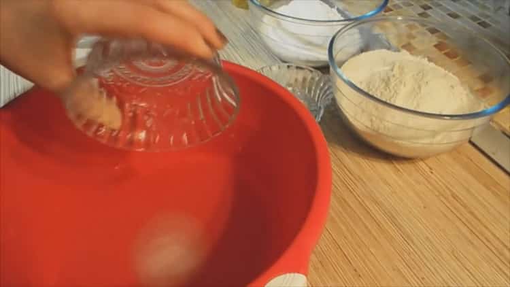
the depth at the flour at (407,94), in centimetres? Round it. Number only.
81

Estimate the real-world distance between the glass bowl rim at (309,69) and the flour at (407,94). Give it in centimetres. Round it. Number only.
14

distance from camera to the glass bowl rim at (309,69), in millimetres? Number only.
900

